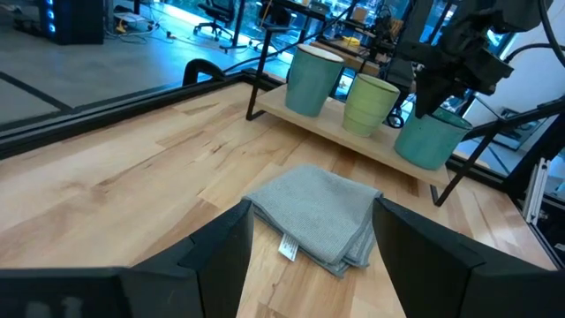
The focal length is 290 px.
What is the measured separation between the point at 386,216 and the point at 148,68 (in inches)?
131.20

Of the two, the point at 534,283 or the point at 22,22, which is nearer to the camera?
the point at 534,283

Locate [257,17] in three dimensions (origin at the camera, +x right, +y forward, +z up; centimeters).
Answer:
(-44.5, 450.0, 228.6)

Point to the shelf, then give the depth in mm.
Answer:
[305, 121], 554 mm

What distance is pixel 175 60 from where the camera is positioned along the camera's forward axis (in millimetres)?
3392

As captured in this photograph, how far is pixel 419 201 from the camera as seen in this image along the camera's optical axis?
0.518 meters

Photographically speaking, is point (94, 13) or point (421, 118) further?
point (94, 13)

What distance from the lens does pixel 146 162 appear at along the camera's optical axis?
380 mm

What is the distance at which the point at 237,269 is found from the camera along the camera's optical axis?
8.4 cm

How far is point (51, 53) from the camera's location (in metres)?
2.537

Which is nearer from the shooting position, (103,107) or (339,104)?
(103,107)

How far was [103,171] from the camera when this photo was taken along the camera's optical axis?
342 mm

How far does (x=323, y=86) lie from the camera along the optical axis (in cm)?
54.4

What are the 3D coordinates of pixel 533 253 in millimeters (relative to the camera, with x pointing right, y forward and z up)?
(421, 480, -156)

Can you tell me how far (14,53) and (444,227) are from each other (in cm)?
332.8

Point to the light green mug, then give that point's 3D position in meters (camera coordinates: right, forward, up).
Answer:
[370, 105], at (0.158, 0.532, 0.105)

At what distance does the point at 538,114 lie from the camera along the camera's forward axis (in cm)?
58.2

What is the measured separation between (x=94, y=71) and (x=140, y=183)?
2777 mm

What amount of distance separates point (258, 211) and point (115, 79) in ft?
8.869
